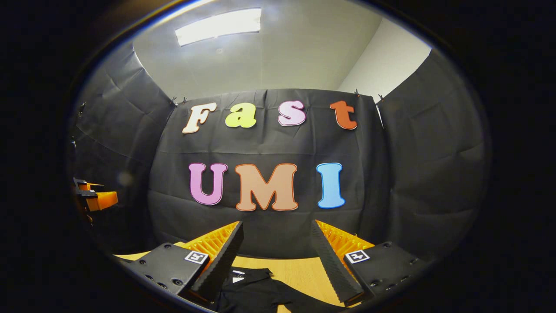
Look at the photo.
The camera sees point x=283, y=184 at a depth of 31.2 inches.
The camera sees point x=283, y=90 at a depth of 39.5 inches.
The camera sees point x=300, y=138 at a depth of 34.0 inches.
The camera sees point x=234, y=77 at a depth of 69.6 inches.
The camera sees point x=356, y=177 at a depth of 31.2 inches.
